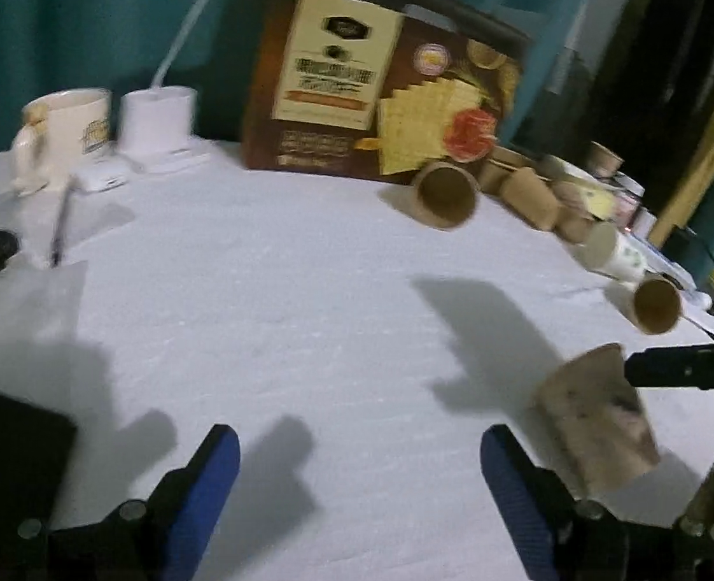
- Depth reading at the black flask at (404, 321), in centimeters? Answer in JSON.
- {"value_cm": null}
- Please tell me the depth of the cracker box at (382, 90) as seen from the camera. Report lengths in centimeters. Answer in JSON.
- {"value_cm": 40.7}
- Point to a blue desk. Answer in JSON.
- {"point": null}
